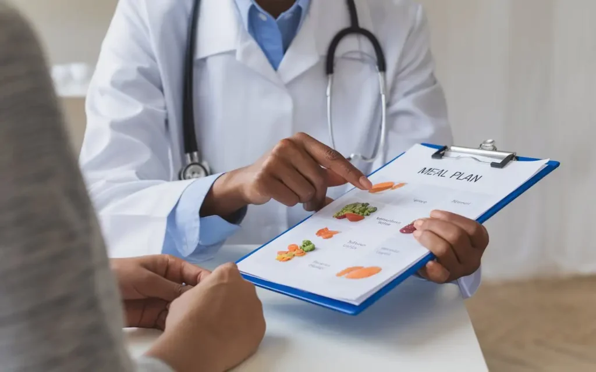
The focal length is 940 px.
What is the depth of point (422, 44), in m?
1.45
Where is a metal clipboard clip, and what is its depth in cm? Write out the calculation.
Location: (478, 151)
Endpoints: (433, 153), (517, 156)
Size in pixels = sqrt((517 - 433)^2 + (156 - 153)^2) = 84 px
Actual size: about 9.9 cm
Depth = focal length * actual size / size in pixels = 940 * 9.9 / 84 = 110.8 cm
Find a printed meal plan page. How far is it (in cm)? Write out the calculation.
Location: (380, 223)
Endpoints: (245, 273), (545, 161)
Size in pixels = sqrt((545 - 245)^2 + (273 - 161)^2) = 320 px
Actual size: about 34.8 cm
Depth = focal length * actual size / size in pixels = 940 * 34.8 / 320 = 102.2 cm
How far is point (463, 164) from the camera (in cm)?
109.9
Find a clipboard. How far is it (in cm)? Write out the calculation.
Location: (415, 268)
Endpoints: (291, 296), (553, 160)
Size in pixels = sqrt((553 - 291)^2 + (296 - 160)^2) = 295 px
Actual size: about 31.0 cm
Depth = focal length * actual size / size in pixels = 940 * 31.0 / 295 = 98.8 cm
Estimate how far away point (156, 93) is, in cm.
134.7
